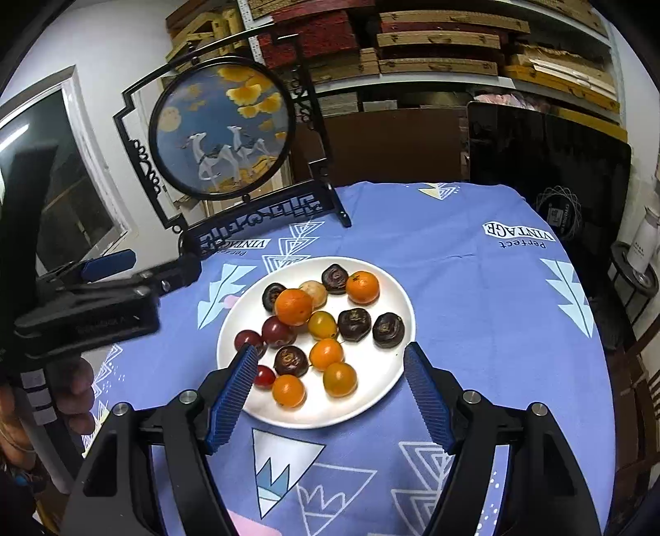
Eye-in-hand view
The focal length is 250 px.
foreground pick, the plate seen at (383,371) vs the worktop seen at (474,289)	the plate
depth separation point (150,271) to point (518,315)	16.0 cm
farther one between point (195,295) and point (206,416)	point (195,295)
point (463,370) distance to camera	24.8 cm
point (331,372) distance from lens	24.8 cm
